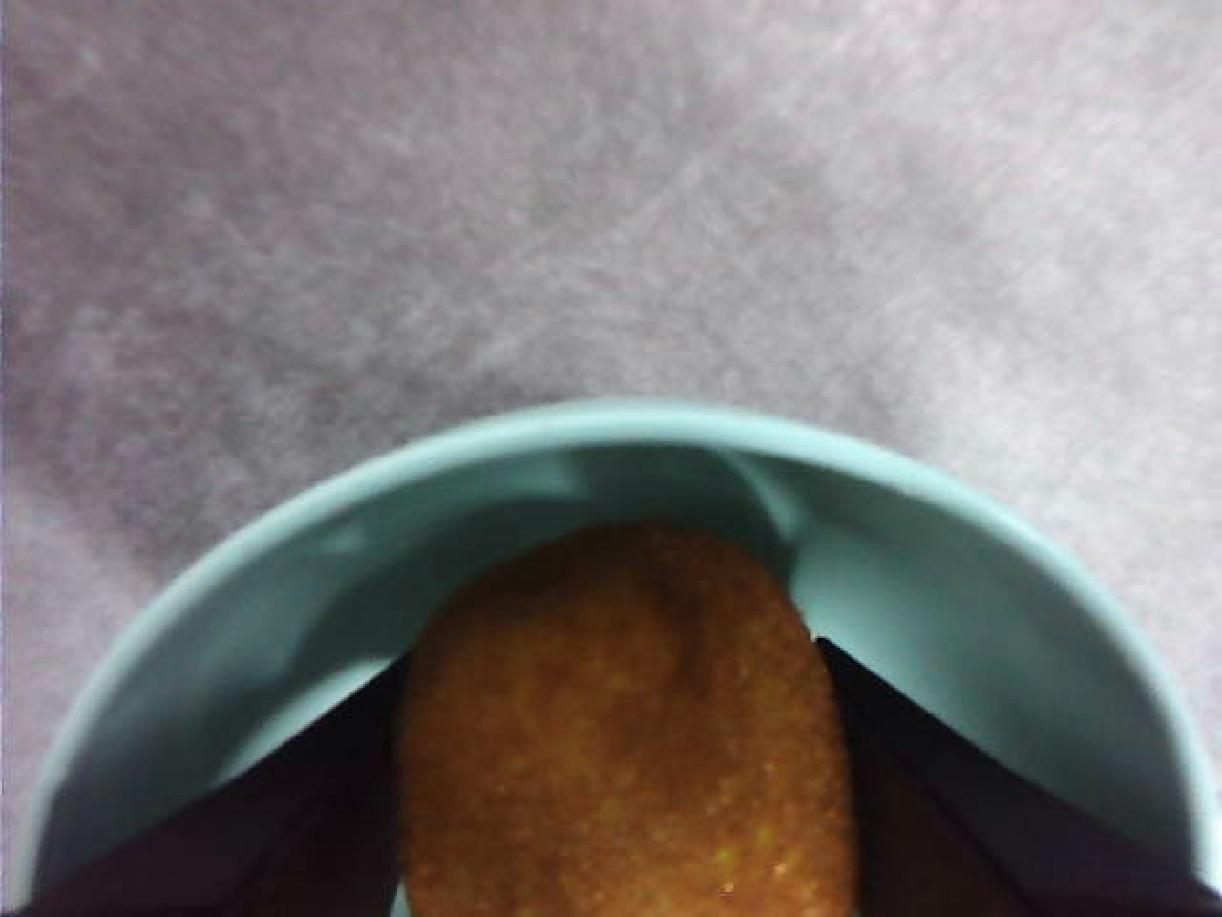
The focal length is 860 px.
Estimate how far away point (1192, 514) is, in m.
0.138
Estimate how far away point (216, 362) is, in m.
0.125
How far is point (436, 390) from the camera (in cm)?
12.7
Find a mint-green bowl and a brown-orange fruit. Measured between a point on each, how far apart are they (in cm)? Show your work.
Mint-green bowl: at (251, 575), depth ≈ 9.7 cm
Brown-orange fruit: at (629, 734), depth ≈ 8.5 cm
Difference across the image ≈ 4.4 cm
Depth difference = 9.7 − 8.5 = 1.2 cm
Distance = √(difference across the image² + depth difference²) = √(4.4² + 1.2²) = 4.6 cm
